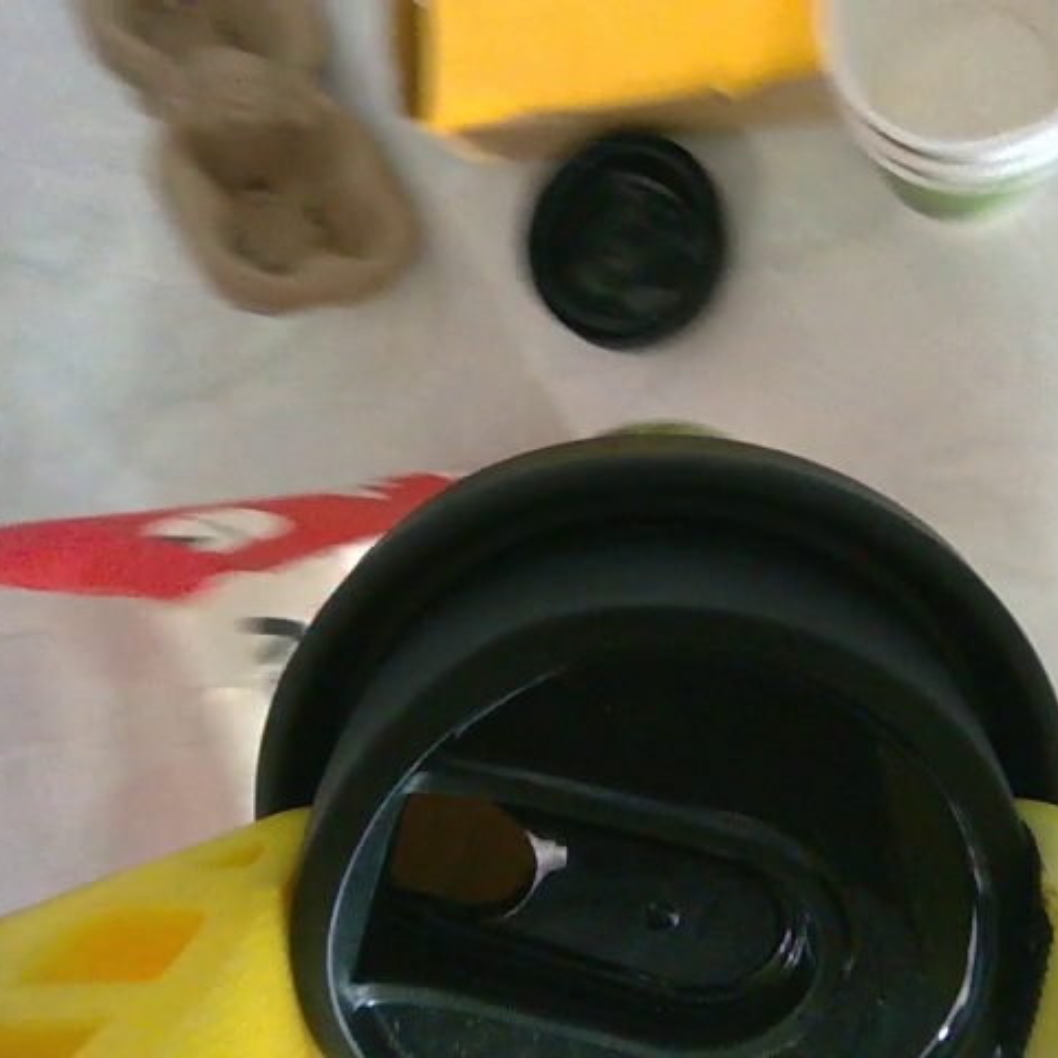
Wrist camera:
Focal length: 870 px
Prompt: If the brown moulded ridge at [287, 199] and the black lid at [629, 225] were packed in a box in reverse order from how the photo shows them, which side would the brown moulded ridge be on, left or right?
Response: Right.

Prompt: Turn the picture a quarter turn counterclockwise: would the black lid be above or below the brown moulded ridge?
Response: Above.

